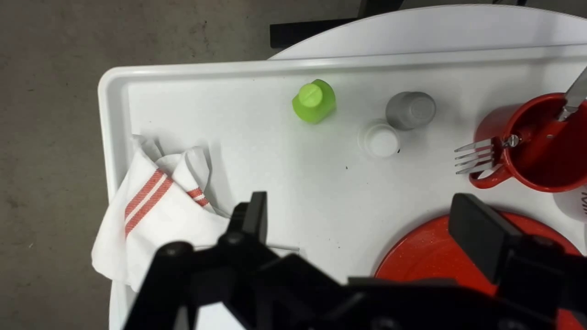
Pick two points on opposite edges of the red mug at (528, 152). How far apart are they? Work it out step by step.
Physical size ≈ 7.8 cm
Edge pixels: (528, 101), (528, 186)
Size in pixels = 186 - 101 = 85 px
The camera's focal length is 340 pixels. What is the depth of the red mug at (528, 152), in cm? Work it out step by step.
Distance from the camera = focal length * physical size / size in pixels = 340 * 7.8 / 85 = 31.2 cm
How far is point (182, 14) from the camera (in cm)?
119.9
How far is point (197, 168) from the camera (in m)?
0.41
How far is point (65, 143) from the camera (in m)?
1.29
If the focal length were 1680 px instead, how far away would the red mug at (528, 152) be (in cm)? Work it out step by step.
Distance from the camera = focal length * physical size / size in pixels = 1680 * 7.8 / 85 = 154.2 cm
